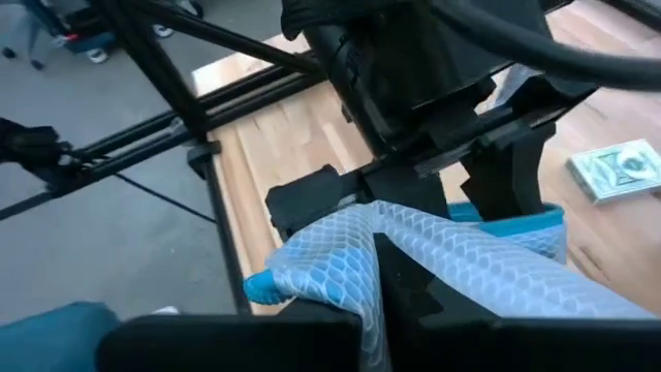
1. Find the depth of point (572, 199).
Approximately 40.9 centimetres
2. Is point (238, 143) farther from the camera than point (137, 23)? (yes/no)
Yes
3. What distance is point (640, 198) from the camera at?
Approximately 39.5 centimetres
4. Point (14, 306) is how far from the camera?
Approximately 128.4 centimetres
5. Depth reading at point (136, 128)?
Approximately 59.4 centimetres
